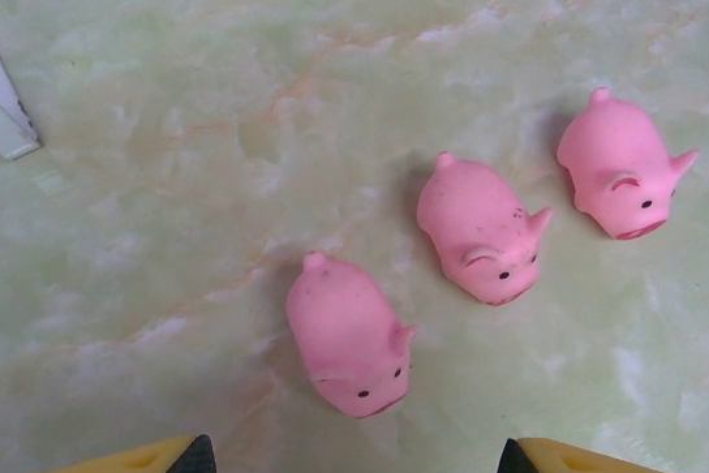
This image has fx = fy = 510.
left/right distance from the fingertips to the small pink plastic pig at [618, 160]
Approximately 8 centimetres to the right.
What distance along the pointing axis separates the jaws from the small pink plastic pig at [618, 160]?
About 9 centimetres.
